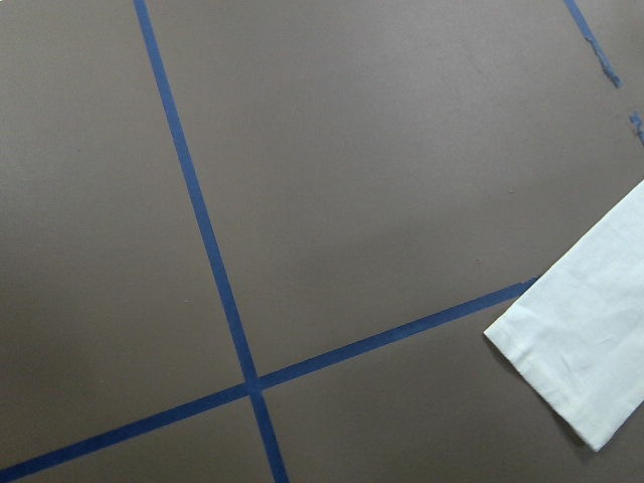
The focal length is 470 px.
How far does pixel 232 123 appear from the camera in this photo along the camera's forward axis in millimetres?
408

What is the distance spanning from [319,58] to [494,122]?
169 millimetres

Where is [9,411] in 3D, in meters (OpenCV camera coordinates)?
(-0.229, 0.122, 0.341)

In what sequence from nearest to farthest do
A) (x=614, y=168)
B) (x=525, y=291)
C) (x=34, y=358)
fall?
(x=34, y=358) < (x=525, y=291) < (x=614, y=168)

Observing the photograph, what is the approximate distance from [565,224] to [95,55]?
438mm

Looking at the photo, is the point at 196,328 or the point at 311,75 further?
the point at 311,75

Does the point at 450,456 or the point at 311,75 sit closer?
the point at 450,456

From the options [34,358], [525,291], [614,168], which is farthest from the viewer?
[614,168]

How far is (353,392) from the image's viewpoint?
359 mm

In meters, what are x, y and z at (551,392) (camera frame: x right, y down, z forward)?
(0.179, 0.116, 0.365)

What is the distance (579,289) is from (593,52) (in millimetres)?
235

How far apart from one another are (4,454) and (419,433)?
30.2cm

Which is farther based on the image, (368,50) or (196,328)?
(368,50)

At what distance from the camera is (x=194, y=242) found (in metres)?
0.380

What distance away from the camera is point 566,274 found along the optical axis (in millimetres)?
391

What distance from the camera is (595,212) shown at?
408mm

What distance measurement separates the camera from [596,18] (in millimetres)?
459

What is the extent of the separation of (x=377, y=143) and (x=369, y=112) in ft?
0.101

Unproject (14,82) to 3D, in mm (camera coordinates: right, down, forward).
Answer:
(-268, -141, 404)

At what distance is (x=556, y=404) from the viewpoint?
0.363 m

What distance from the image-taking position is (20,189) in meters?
0.382

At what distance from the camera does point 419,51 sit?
1.433 ft

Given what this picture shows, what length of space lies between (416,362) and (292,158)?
0.197m
